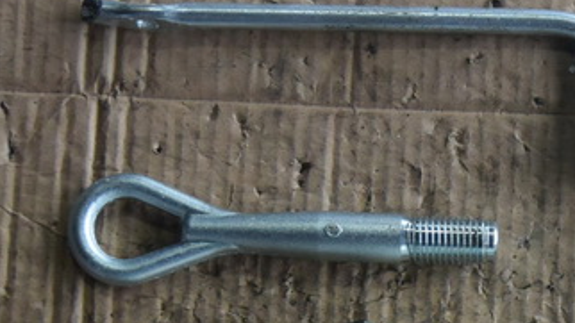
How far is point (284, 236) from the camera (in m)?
0.937
